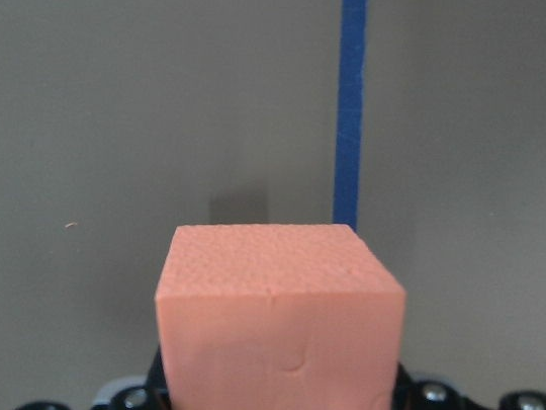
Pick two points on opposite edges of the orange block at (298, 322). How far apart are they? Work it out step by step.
Actual size ≈ 5.8 cm
Edges: (158, 322), (401, 322)
Size in the image = 401 − 158 = 243 px
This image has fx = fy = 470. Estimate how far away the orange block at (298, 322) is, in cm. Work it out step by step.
Depth = focal length × actual size / size in the image = 470 × 5.8 / 243 = 11.2 cm
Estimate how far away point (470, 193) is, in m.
0.191
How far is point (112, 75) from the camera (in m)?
0.185
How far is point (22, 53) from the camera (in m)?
0.184
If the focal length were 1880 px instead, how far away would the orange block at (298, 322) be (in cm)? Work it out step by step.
Depth = focal length × actual size / size in the image = 1880 × 5.8 / 243 = 44.9 cm
